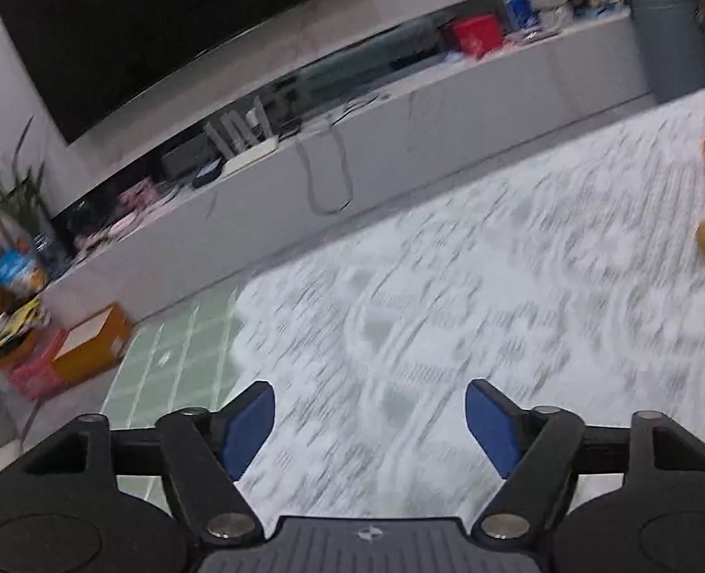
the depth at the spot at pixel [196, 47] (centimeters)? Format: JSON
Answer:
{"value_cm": 134.5}
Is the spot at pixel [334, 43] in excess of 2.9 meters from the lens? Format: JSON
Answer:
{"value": false}
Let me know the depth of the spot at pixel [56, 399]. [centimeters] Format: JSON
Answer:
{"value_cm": 150.7}
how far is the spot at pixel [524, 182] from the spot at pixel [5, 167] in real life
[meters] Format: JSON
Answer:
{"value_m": 2.004}
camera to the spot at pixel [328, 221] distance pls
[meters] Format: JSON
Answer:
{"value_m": 1.534}
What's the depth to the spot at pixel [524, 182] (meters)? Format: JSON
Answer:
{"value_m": 0.388}
